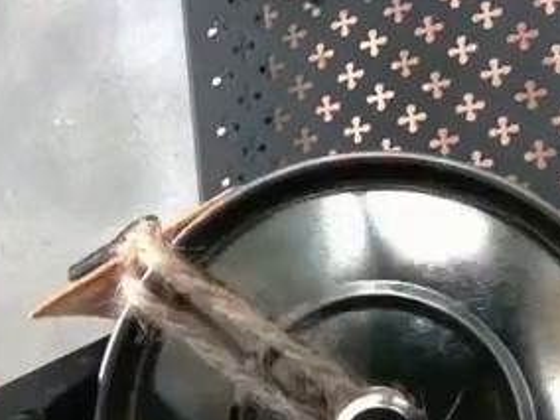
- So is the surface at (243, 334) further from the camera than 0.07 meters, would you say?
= yep
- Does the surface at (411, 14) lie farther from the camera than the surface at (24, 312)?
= nope
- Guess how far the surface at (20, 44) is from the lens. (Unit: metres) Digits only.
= 1.57
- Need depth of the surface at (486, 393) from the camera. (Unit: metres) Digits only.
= 0.09
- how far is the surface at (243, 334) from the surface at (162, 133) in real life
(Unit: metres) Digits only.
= 1.31
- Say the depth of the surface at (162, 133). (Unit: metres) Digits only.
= 1.38
